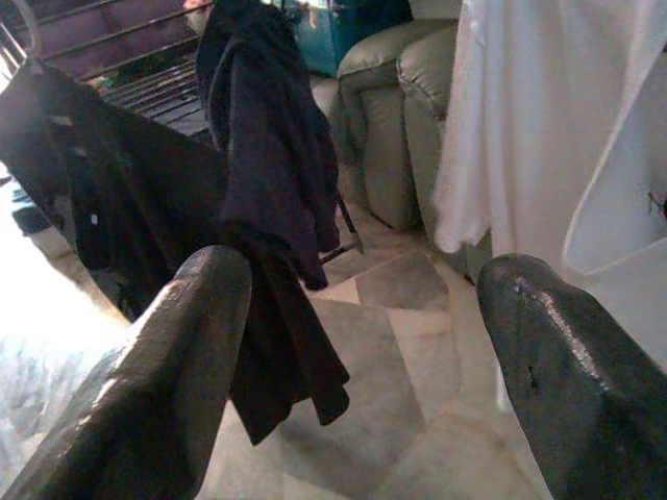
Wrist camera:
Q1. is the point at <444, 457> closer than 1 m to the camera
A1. Yep

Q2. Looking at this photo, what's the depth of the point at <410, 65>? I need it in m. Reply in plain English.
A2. Seen from the camera, the point at <410, 65> lies at a depth of 0.827 m.

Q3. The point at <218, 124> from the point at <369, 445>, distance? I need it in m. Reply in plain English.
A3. The direct distance between the point at <218, 124> and the point at <369, 445> works out to 0.691 m.

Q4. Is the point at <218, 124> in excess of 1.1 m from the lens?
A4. Nope

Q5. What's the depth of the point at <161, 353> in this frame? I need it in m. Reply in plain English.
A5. The z-distance from the camera to the point at <161, 353> is 0.061 m.

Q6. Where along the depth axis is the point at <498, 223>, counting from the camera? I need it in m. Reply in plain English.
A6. Along the camera's viewing axis, the point at <498, 223> is 0.494 m out.

